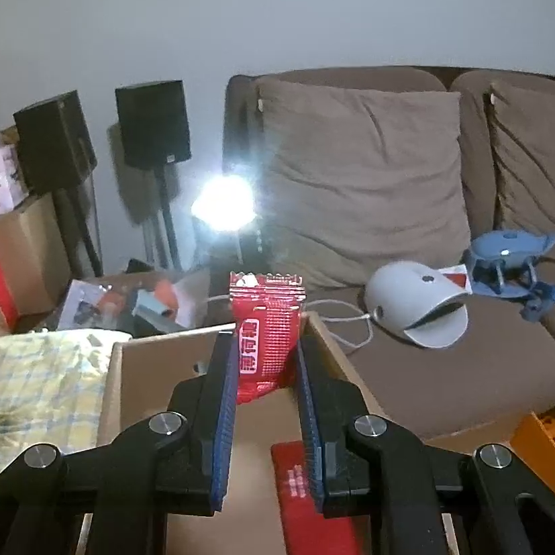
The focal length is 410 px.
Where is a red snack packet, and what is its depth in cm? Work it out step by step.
Pixel: (266, 336)
Opposite edges: (267, 274), (267, 394)
Size in the image = 394 - 274 = 120 px
Actual size: about 3.9 cm
Depth = focal length * actual size / size in the image = 410 * 3.9 / 120 = 13.3 cm
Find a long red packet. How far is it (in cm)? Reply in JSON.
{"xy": [323, 544], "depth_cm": 28.4}
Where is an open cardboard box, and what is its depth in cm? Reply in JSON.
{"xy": [115, 396], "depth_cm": 36.2}
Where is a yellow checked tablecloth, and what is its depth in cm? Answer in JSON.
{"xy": [34, 396], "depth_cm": 39.9}
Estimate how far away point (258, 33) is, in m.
1.13
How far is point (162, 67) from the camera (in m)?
1.14
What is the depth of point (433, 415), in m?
0.58
